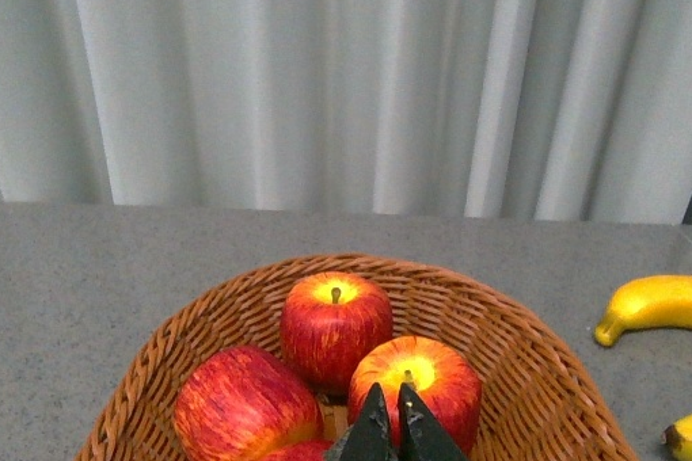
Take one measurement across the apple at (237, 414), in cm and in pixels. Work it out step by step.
True span: about 6.2 cm
Edge pixels: (184, 450), (296, 375)
Apparent span = sqrt((296 - 184)^2 + (450 - 375)^2) = 135 px
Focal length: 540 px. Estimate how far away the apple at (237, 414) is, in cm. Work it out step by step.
Distance from the camera = focal length * true span / apparent span = 540 * 6.2 / 135 = 24.8 cm
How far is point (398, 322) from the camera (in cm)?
37.3
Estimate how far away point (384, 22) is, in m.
0.514
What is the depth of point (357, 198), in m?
0.623
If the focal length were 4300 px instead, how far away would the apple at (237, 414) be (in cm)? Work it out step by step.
Distance from the camera = focal length * true span / apparent span = 4300 * 6.2 / 135 = 197.5 cm
